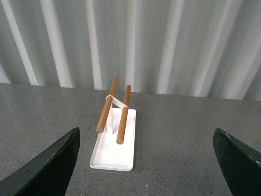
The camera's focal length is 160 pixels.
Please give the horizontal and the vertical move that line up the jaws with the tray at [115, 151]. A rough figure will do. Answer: Left by 2 in, down by 10 in
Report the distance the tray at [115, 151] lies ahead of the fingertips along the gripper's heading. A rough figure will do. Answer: About 9 in
